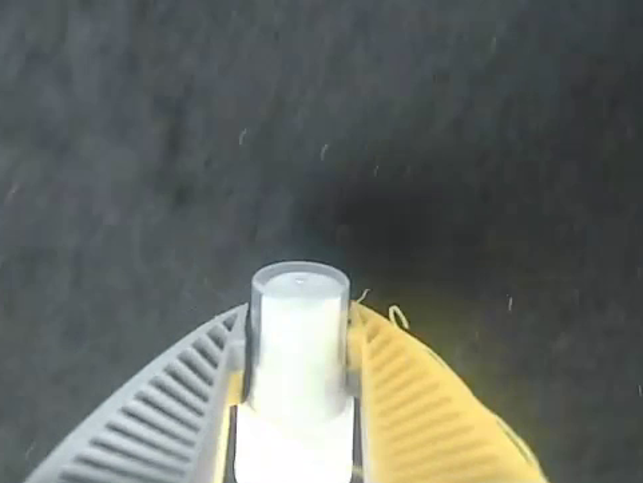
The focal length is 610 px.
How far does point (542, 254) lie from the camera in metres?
0.142

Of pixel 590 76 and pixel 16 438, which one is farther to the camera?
pixel 16 438

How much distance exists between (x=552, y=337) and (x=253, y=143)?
3.44 inches

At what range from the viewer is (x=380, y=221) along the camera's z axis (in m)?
0.139

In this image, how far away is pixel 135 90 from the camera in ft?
0.414

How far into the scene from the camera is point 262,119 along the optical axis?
0.129 m

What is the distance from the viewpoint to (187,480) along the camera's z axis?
8.5 cm

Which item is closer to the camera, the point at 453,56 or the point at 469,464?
the point at 469,464

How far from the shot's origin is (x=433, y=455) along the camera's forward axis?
3.60 inches

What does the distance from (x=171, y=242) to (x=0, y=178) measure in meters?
0.039

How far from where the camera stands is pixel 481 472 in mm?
87

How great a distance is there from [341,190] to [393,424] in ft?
0.183

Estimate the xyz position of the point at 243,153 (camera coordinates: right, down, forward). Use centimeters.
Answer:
(-1.7, -1.9, 13.2)

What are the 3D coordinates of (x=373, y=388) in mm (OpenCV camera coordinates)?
(9, 26, 109)

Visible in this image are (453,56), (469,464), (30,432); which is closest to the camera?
(469,464)

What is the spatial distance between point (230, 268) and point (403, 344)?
4.7cm

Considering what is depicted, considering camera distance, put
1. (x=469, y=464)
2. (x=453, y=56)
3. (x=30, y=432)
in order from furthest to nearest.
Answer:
(x=30, y=432), (x=453, y=56), (x=469, y=464)

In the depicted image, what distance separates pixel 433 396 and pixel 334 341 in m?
0.024

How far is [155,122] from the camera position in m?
0.129

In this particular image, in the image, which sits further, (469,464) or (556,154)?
(556,154)

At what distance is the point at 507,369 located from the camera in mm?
156

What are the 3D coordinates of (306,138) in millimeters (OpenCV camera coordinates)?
(-3, -22, 131)

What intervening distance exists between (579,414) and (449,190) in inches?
3.01
